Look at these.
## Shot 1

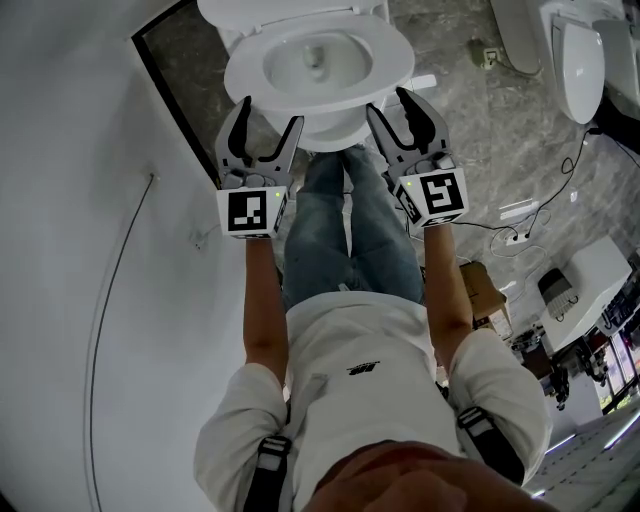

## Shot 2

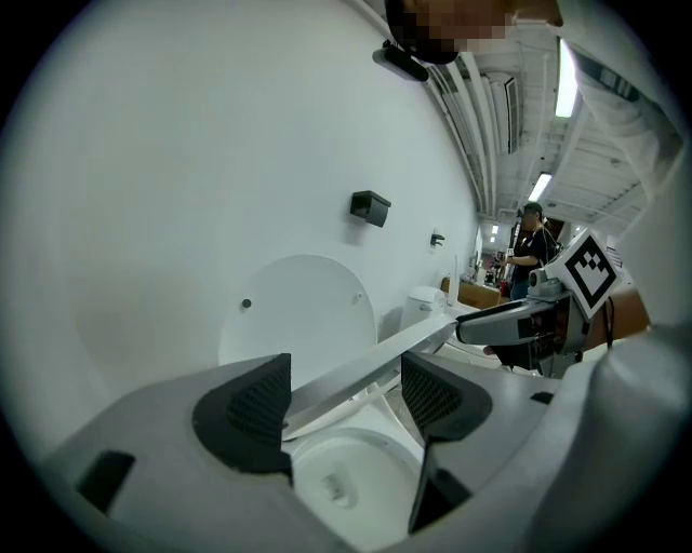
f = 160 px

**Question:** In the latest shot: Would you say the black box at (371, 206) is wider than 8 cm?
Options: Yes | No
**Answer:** Yes

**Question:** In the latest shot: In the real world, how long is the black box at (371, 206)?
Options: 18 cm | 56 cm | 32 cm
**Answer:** 18 cm

